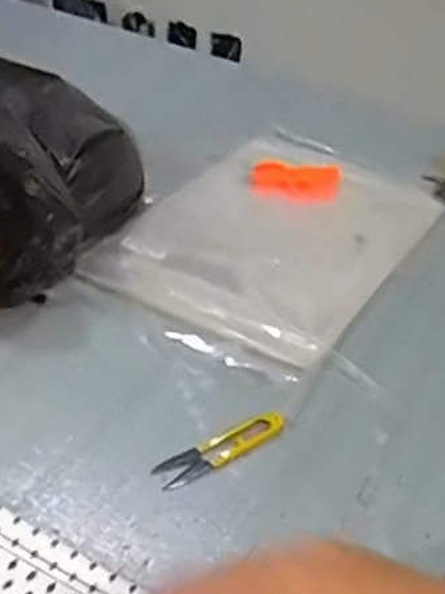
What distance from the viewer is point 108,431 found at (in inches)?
21.99

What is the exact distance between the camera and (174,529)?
49.8 centimetres

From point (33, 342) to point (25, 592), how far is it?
0.24m

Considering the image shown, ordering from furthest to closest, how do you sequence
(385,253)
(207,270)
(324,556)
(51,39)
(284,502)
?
1. (51,39)
2. (207,270)
3. (385,253)
4. (284,502)
5. (324,556)

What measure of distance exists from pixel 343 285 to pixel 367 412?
0.36 meters

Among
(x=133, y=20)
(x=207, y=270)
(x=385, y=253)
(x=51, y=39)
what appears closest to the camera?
(x=385, y=253)

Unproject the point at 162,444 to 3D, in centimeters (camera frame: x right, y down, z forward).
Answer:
(-4.5, 11.2, 56.1)

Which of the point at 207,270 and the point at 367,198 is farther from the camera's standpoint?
the point at 207,270

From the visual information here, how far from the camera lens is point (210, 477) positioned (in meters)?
0.54

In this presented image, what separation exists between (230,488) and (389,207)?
485 millimetres

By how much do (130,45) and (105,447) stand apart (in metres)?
1.20

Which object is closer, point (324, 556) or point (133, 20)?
point (324, 556)

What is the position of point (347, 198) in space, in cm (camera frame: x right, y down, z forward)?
(14.9, -11.6, 90.2)

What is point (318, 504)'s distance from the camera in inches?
20.63

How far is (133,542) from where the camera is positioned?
48.8 cm

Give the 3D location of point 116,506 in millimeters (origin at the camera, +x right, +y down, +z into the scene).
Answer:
(-73, 144, 508)

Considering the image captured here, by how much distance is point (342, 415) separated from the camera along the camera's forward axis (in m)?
0.59

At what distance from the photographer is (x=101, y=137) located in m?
0.78

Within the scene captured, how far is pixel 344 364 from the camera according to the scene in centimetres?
63.2

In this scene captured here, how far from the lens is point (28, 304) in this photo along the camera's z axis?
68.9 centimetres

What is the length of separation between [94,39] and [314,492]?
130.5 cm

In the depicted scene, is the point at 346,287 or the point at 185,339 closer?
the point at 185,339

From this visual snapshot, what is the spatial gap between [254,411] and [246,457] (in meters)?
0.05
